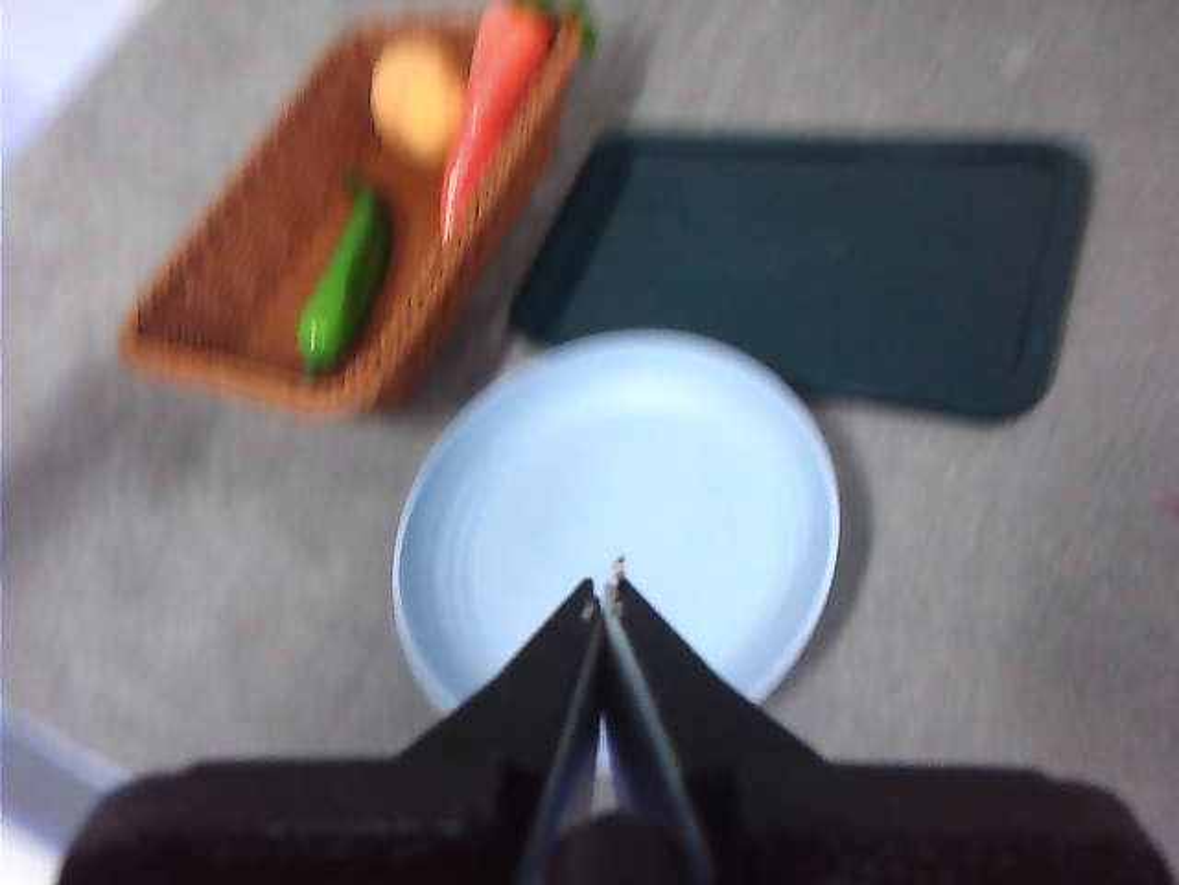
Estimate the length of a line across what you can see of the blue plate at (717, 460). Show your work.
Physical size: about 19.9 cm
Opposite edges: (397, 526), (839, 511)
Apparent size = sqrt((839 - 397)^2 + (526 - 511)^2) = 442 px
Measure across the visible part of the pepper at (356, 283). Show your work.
Physical size: about 3.2 cm
Opposite edges: (323, 271), (378, 292)
Apparent size = sqrt((378 - 323)^2 + (292 - 271)^2) = 59 px
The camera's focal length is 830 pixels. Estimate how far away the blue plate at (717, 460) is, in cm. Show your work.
Depth = focal length * physical size / apparent size = 830 * 19.9 / 442 = 37.4 cm
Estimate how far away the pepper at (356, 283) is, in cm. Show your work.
Depth = focal length * physical size / apparent size = 830 * 3.2 / 59 = 45.0 cm
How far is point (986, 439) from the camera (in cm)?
34.9
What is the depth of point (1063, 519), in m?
0.324
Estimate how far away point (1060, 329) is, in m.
0.357
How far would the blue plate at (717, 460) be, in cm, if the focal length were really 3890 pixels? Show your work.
Depth = focal length * physical size / apparent size = 3890 * 19.9 / 442 = 175.1 cm
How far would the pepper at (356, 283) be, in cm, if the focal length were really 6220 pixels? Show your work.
Depth = focal length * physical size / apparent size = 6220 * 3.2 / 59 = 337.4 cm
